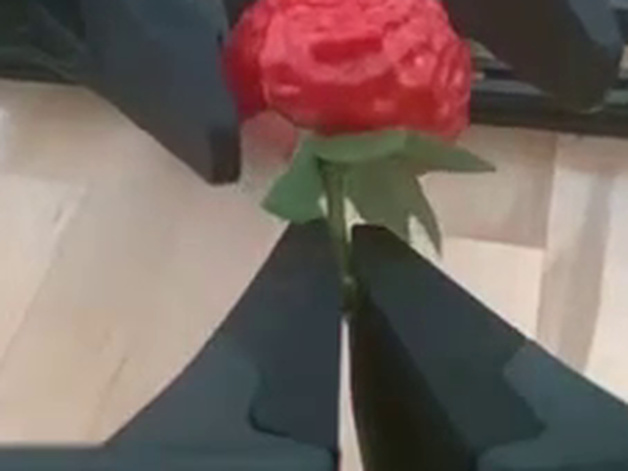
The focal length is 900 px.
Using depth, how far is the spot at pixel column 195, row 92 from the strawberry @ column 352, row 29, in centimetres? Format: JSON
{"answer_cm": 2.0}

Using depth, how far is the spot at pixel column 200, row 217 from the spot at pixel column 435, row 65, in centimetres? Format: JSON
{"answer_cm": 26.8}

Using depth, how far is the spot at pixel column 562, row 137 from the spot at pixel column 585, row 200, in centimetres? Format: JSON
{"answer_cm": 3.3}

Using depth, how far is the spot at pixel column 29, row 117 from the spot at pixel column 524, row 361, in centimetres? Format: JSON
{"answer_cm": 38.0}

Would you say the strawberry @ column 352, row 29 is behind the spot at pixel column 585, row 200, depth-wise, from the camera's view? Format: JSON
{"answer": false}

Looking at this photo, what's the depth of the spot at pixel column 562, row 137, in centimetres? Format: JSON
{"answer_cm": 36.8}

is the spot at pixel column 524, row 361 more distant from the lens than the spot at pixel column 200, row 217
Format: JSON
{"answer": false}

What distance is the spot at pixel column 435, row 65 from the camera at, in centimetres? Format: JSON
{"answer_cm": 10.5}

